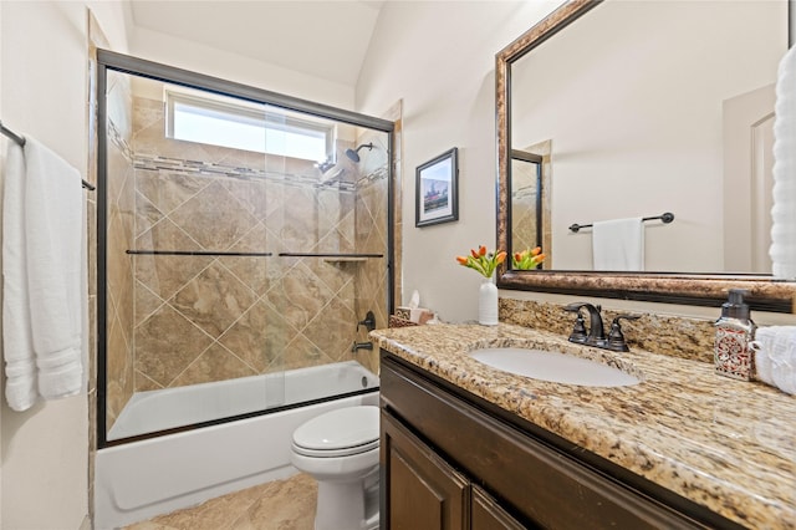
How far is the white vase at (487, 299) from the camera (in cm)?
123.1
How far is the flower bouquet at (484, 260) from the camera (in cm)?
126.3
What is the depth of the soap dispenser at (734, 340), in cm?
67.4
